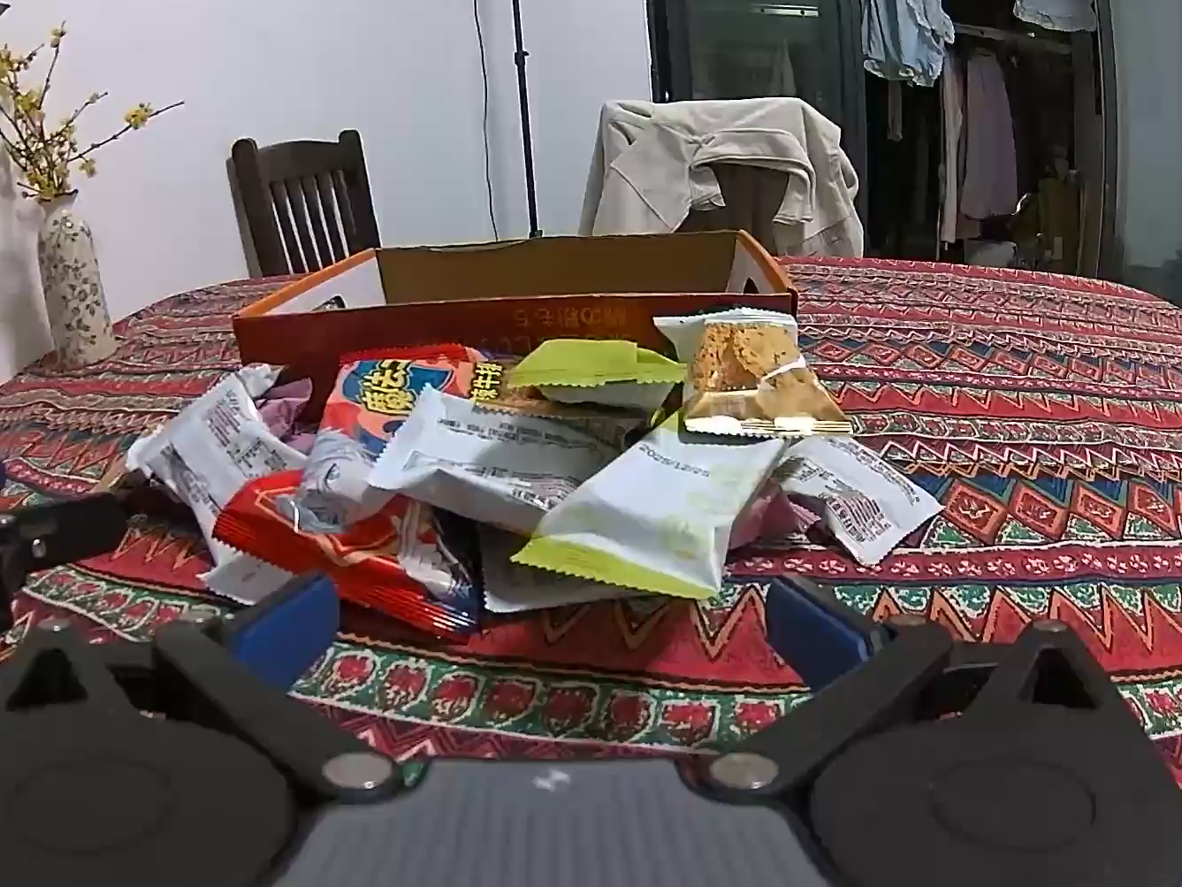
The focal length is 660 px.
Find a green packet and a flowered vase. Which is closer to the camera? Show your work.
Green packet: at (613, 372), depth ≈ 21.2 cm
Flowered vase: at (83, 337), depth ≈ 57.4 cm
Compare the depths: 21.2 < 57.4
Closer: green packet
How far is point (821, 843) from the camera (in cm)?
4.3
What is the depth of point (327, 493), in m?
0.215
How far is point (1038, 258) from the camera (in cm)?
299.1
